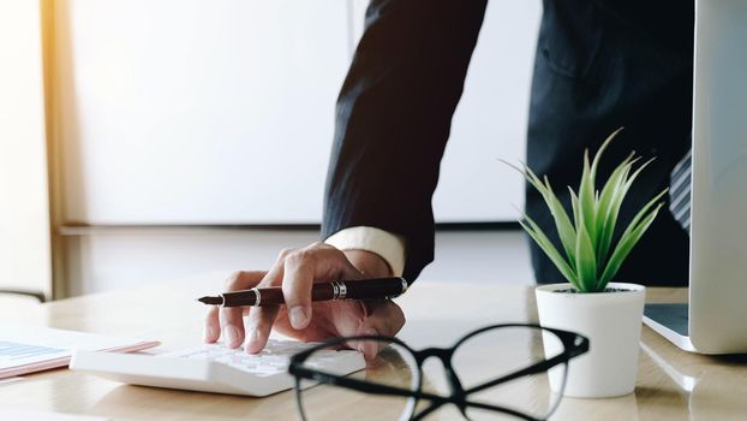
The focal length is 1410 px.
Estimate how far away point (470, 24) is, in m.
1.281
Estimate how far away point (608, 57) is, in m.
1.414
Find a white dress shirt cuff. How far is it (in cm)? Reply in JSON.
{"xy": [372, 244], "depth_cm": 110.7}
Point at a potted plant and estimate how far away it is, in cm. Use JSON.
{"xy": [593, 278], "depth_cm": 82.4}
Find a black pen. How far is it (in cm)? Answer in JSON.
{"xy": [317, 292], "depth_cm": 95.4}
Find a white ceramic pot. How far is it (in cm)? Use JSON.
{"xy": [601, 333], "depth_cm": 81.0}
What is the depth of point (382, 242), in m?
1.114
